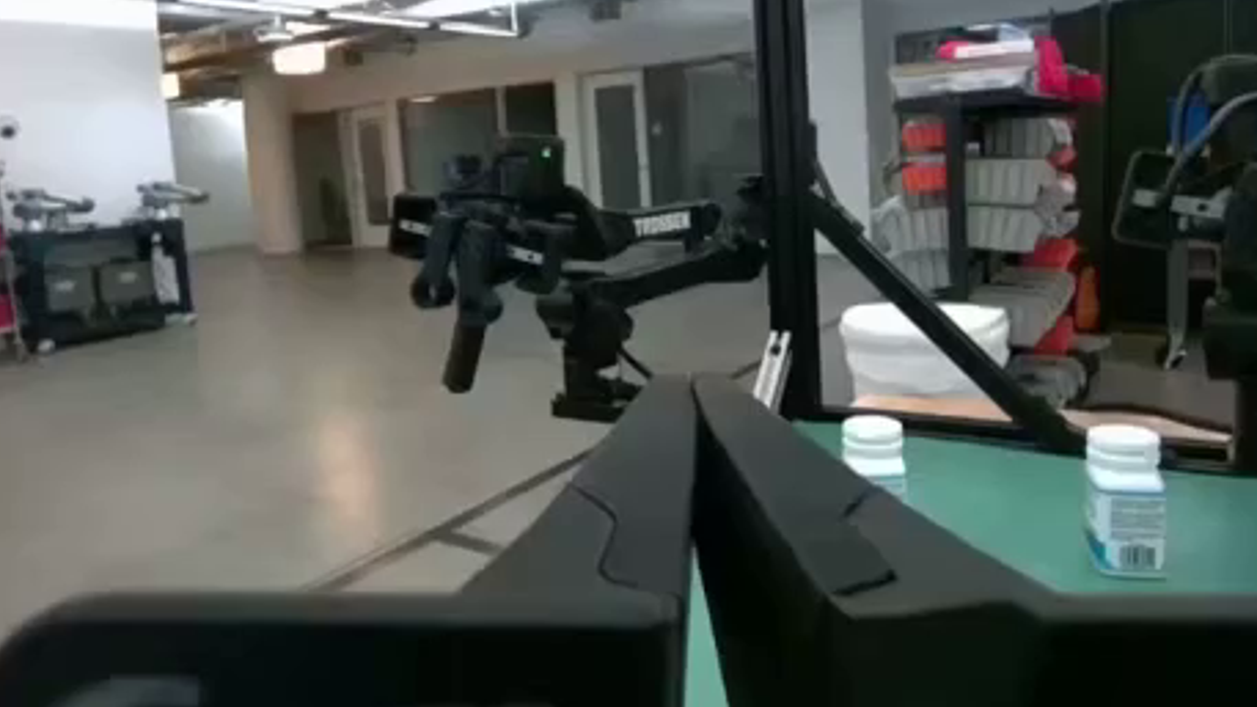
how big is the small white bottle at <1129, 502> lengthwise
(in m) Round it. Just the number.

0.09

